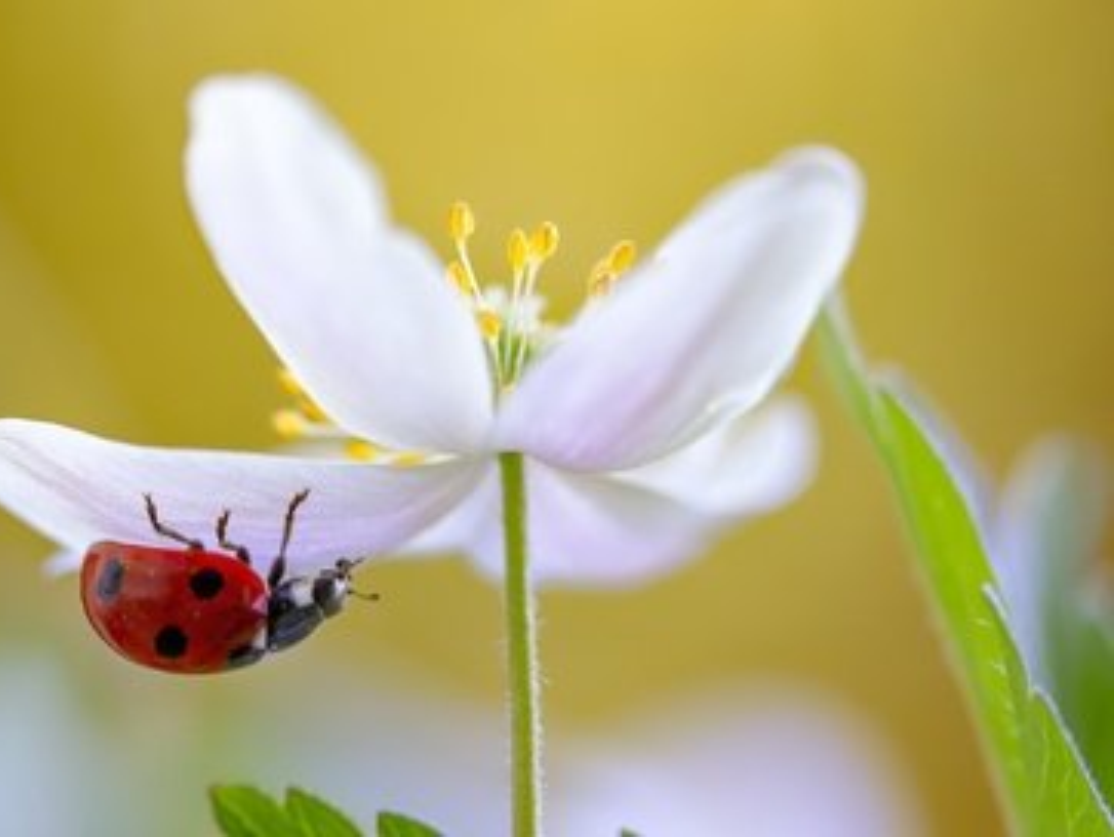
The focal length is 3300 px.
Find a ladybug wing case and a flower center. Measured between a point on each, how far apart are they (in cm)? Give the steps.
Ladybug wing case: pixel (176, 607), depth ≈ 9.4 cm
Flower center: pixel (490, 318), depth ≈ 10.6 cm
Gap across the image ≈ 1.3 cm
Depth gap = 10.6 − 9.4 = 1.2 cm
Total distance = √(gap across the image² + depth gap²) = √(1.3² + 1.2²) = 1.8 cm
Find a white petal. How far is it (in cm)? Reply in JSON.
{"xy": [198, 493], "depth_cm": 9.1}
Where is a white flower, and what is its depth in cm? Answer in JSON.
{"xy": [466, 367], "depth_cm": 8.9}
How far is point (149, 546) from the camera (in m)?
0.093
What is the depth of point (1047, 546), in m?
0.108
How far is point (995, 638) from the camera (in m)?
0.084
